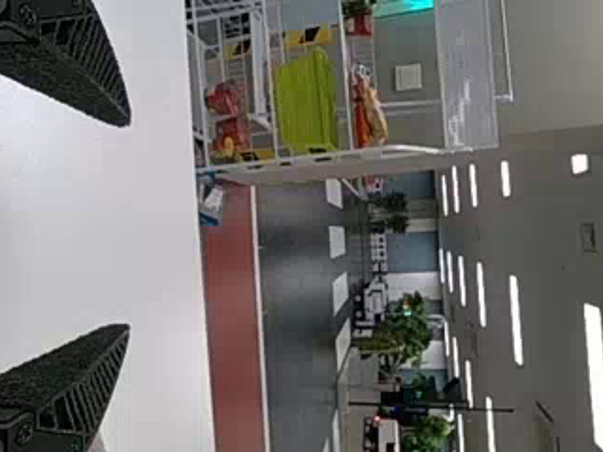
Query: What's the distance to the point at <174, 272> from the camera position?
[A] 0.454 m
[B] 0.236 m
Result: [A]
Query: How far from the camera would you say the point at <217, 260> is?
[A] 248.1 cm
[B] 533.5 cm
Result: [A]
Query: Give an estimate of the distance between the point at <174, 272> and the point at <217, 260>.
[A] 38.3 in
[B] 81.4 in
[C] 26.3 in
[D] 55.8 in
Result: [B]
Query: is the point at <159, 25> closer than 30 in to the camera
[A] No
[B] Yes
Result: [B]
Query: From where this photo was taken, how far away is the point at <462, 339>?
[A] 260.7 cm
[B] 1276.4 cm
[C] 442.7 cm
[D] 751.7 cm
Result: [D]
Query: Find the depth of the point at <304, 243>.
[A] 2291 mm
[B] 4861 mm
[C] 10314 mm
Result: [B]
